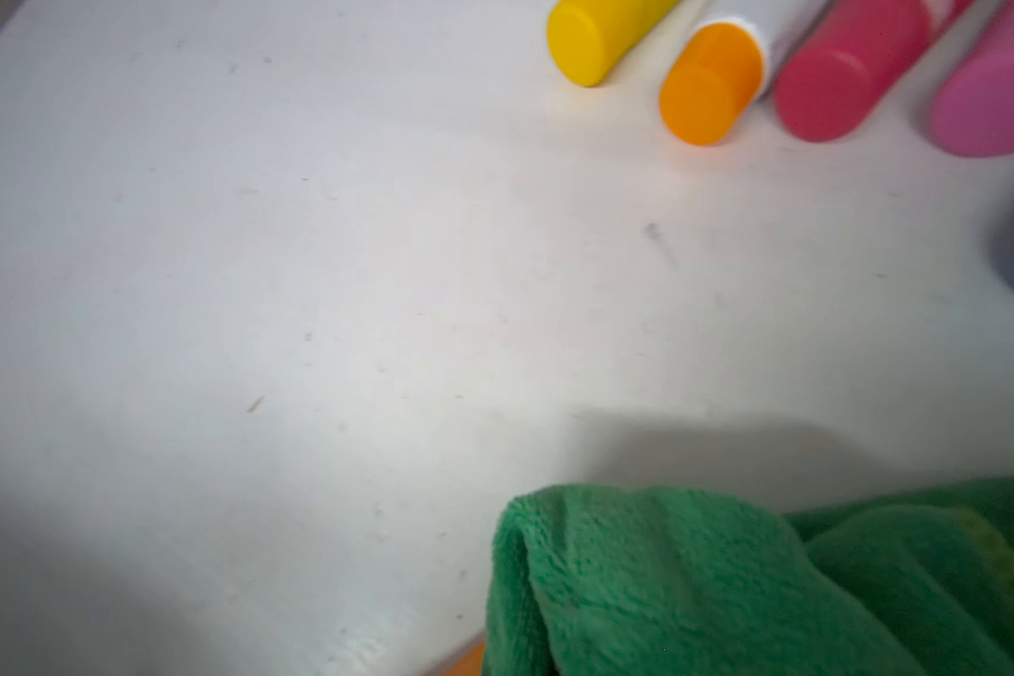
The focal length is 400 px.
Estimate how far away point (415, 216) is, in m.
0.153
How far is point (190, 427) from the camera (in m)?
0.151
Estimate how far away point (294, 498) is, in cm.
13.3
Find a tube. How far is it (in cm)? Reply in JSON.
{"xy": [746, 33], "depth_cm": 11.9}
